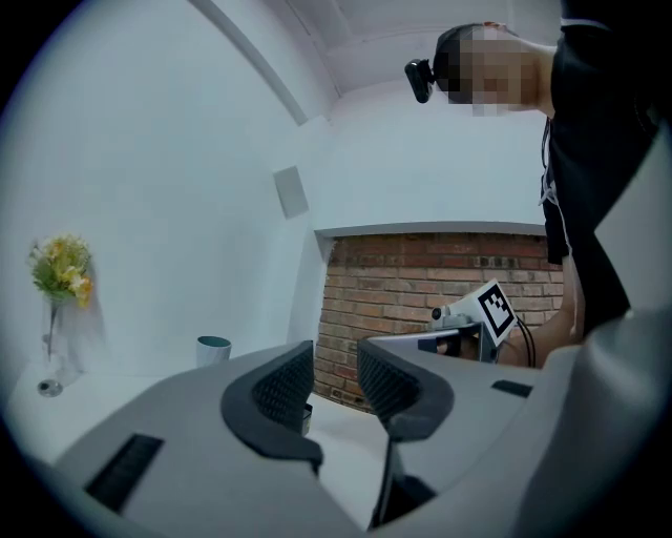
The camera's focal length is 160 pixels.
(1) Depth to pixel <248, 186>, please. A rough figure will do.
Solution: About 56 centimeters.
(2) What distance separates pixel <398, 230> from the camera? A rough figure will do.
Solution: 63 centimeters or so.
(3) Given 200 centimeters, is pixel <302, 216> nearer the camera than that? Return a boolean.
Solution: True
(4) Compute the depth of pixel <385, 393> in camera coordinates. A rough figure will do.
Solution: 8 centimeters from the camera.
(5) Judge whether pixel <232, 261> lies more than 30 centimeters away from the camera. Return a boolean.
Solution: True
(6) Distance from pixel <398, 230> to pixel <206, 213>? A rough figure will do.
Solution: ~72 centimeters
